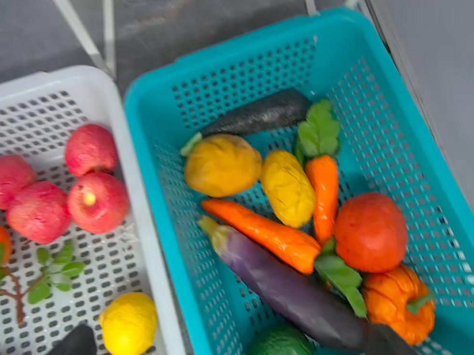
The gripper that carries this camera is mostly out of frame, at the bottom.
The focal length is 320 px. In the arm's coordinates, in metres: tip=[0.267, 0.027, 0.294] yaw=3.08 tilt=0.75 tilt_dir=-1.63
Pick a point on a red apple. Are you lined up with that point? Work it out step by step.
Red apple: pixel (97, 199)
Spot straight below the gripper: (228, 281)
Offset right in the picture ≈ -0.135 m
Offset up in the picture ≈ 0.078 m
Picture right, in the arm's axes = (cos(yaw), sin(yaw)) = (cos(3.08), sin(3.08)) = (-0.998, 0.062)
Picture up, in the arm's axes = (-sin(yaw), cos(yaw)) = (-0.062, -0.998)
Move = offset right · picture right + offset up · picture up = -0.135 · (-0.998, 0.062) + 0.078 · (-0.062, -0.998) = (0.130, -0.086) m
New position = tip + move = (0.267, 0.027) + (0.130, -0.086) = (0.397, -0.059) m
Length of the move = √(0.130² + (-0.086)²) = 0.156 m
Lined up (within 0.02 m)? 0.156 ≥ 0.02, so no
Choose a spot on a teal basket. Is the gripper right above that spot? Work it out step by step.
Teal basket: pixel (322, 55)
Spot straight below the gripper: (228, 281)
Offset right in the picture ≈ 0.107 m
Offset up in the picture ≈ 0.229 m
Picture right, in the arm's axes = (cos(yaw), sin(yaw)) = (cos(3.08), sin(3.08)) = (-0.998, 0.062)
Picture up, in the arm's axes = (-sin(yaw), cos(yaw)) = (-0.062, -0.998)
Move = offset right · picture right + offset up · picture up = 0.107 · (-0.998, 0.062) + 0.229 · (-0.062, -0.998) = (-0.121, -0.222) m
New position = tip + move = (0.267, 0.027) + (-0.121, -0.222) = (0.146, -0.195) m
Length of the move = √((-0.121)² + (-0.222)²) = 0.253 m
Lined up (within 0.02 m)? 0.253 ≥ 0.02, so no
